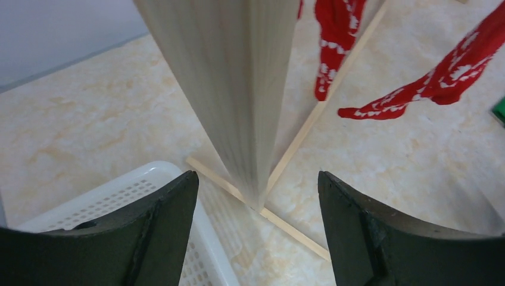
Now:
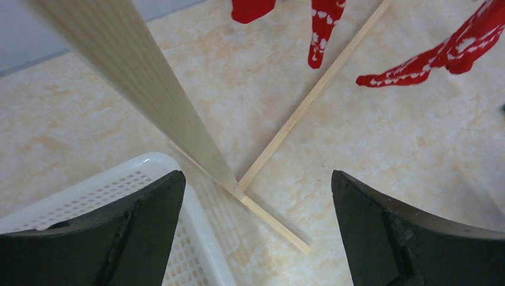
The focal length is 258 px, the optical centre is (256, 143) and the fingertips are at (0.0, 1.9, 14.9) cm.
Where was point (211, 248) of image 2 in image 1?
[215, 251]
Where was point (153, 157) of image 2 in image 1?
[158, 166]
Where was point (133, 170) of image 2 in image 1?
[139, 179]
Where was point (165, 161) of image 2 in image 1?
[170, 169]
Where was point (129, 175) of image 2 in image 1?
[135, 183]
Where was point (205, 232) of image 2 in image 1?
[210, 236]
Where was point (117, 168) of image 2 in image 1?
[124, 177]
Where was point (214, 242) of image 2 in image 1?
[218, 245]
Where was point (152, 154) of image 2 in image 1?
[157, 163]
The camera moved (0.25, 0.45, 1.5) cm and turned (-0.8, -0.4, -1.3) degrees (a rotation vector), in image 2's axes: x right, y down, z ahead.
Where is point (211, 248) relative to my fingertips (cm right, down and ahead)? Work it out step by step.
In image 1: (215, 251)
Lens distortion: small
With the camera's turn undone = (215, 251) rotated by (0.8, 0.4, 1.3) degrees = (215, 246)
Parallax in x = 215 - 211 = 4 px, too small to triangulate
Estimated depth ~ 29.3 cm
Right of the camera = (x - centre x) * depth / focal length = (211 - 256) * 29.3 / 258 = -5.1 cm
Down from the camera = (y - centre y) * depth / focal length = (248 - 143) * 29.3 / 258 = 11.9 cm
From the fingertips = (right, down, depth) - fingertips = (-5.1, 11.9, 29.3) - (0.0, 1.9, 14.9) = (-5.1, 10.0, 14.4) cm
Between the fingers? no
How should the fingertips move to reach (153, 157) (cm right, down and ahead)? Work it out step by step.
In image 1: (158, 166)
Lens distortion: small
With the camera's turn undone = (158, 166) rotated by (0.8, 0.4, 1.3) degrees = (160, 160)
Parallax in x = 160 - 153 = 7 px, too small to triangulate
Estimated depth ~ 32.1 cm
Right of the camera = (x - centre x) * depth / focal length = (153 - 256) * 32.1 / 258 = -12.8 cm
Down from the camera = (y - centre y) * depth / focal length = (157 - 143) * 32.1 / 258 = 1.7 cm
From the fingertips = (right, down, depth) - fingertips = (-12.8, 1.7, 32.1) - (0.0, 1.9, 14.9) = (-12.8, -0.2, 17.2) cm
Between the fingers? no
